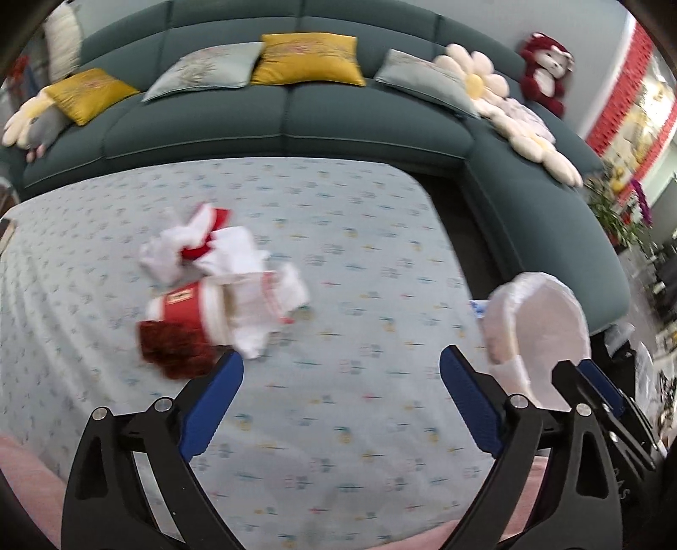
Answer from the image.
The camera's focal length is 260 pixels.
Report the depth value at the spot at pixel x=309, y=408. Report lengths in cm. 23.0 centimetres.
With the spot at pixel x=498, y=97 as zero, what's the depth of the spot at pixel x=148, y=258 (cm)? -74.4 centimetres.
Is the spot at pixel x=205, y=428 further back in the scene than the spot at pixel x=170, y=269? No.
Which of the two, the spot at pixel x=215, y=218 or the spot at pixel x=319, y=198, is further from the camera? The spot at pixel x=319, y=198.
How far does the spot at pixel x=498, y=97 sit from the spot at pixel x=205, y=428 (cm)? 170.2 centimetres.
